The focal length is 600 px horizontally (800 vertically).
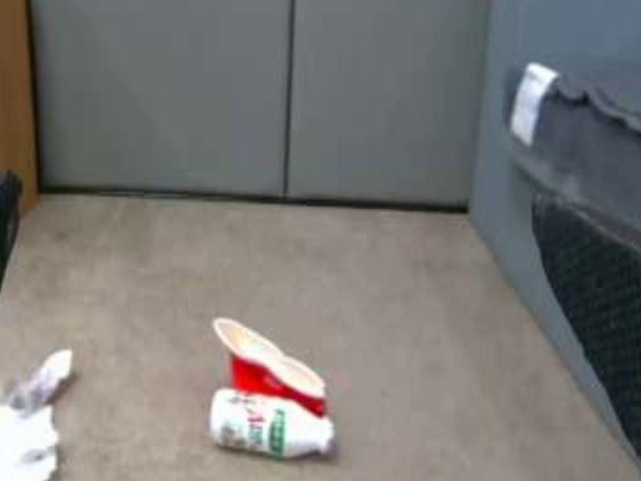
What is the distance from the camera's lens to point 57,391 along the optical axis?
2.422ft

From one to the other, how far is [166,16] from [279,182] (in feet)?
1.20

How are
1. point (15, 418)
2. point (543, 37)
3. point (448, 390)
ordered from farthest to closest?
point (543, 37) → point (448, 390) → point (15, 418)

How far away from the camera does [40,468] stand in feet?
2.03

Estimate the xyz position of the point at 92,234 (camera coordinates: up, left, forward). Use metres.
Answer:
(0.008, 0.448, 1.129)

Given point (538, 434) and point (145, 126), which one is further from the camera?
point (145, 126)

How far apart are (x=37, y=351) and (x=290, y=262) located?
474 millimetres

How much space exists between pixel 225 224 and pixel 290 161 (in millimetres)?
196

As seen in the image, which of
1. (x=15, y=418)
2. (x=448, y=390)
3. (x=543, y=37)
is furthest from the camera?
(x=543, y=37)

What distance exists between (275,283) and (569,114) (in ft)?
1.60

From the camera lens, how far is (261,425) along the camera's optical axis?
2.228 ft

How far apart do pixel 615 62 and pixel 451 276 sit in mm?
377

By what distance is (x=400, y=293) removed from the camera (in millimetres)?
1066

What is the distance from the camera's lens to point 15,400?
0.69 meters

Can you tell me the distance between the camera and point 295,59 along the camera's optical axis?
1280 mm

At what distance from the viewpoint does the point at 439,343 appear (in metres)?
0.94

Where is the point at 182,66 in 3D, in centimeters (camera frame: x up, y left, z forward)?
(28.1, 29.9, 126.1)

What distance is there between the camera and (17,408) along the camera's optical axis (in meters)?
0.69

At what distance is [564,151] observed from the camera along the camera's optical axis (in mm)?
841

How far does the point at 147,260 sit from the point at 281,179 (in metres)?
0.39

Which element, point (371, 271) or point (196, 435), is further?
point (371, 271)

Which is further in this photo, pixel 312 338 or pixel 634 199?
pixel 312 338

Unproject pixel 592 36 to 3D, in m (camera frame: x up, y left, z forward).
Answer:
(0.266, -0.462, 1.106)
